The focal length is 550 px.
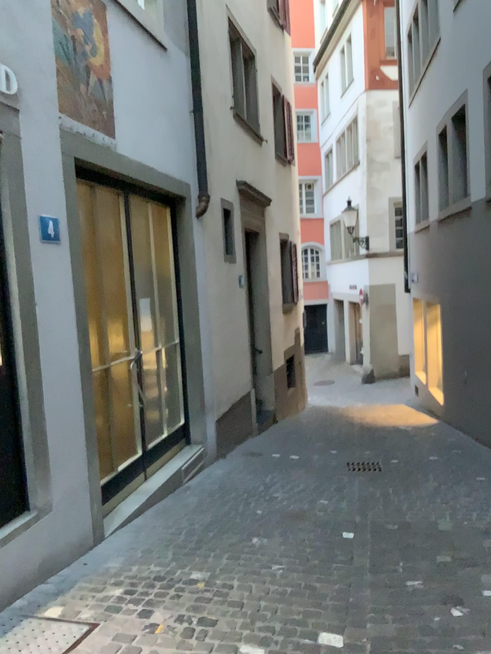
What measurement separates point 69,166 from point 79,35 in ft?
3.06

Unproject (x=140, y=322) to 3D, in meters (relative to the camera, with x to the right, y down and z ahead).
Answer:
(-0.90, 0.02, 4.76)

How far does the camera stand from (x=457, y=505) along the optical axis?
14.1 ft

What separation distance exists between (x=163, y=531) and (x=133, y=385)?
4.19 ft

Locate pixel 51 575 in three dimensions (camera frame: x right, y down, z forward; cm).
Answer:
(-111, 146, 315)

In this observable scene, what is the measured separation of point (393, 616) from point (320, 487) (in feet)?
7.13

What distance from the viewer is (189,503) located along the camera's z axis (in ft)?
14.6

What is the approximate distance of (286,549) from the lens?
3539mm

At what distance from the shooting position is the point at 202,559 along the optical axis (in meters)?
3.36

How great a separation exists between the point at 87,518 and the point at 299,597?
1.45 metres

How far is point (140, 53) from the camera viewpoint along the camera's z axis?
459 cm

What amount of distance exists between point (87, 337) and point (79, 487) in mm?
1031

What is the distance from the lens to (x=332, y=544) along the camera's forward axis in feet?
11.9

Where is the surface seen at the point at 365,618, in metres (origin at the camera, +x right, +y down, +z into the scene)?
(0.59, 1.46, 2.69)

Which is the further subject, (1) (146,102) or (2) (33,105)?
(1) (146,102)

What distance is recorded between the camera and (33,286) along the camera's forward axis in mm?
3053

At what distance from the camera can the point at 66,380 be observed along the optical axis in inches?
132

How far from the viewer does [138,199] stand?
4793mm

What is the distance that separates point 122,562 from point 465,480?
3.13 meters
